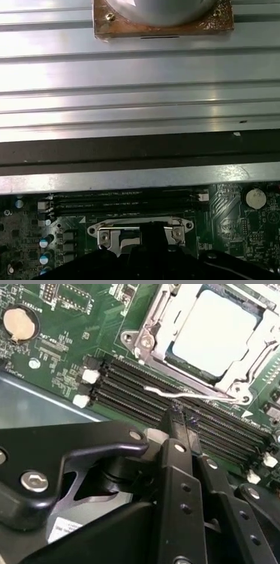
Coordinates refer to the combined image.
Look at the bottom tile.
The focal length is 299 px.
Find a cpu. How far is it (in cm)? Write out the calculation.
Pixel: (215, 333)
Edge pixels: (197, 367), (233, 303)
Size in the image = √((233 − 197)² + (367 − 303)²) = 73 px
Actual size ≈ 4.3 cm
Distance from the camera = focal length × actual size / size in the image = 299 × 4.3 / 73 = 17.6 cm
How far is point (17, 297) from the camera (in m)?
0.186
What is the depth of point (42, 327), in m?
0.195
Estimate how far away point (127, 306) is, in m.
0.185
